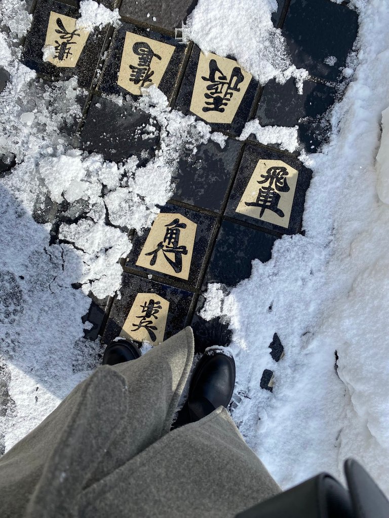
Q: Estimate how far from the lens the beige tile at pixel x=218, y=88 is. [centimeters] Just the number.
A: 119.2
Q: Report the depth value at the black leather boot at pixel x=211, y=384. [centimeters] Just the number.
A: 114.1
Q: depth from camera for the dark paving stone at pixel x=184, y=238
[centimeters] Just the number.
A: 118.4
Q: What's the depth of the spot at x=163, y=236 in this frame? [centimeters] Just the number.
A: 118.1
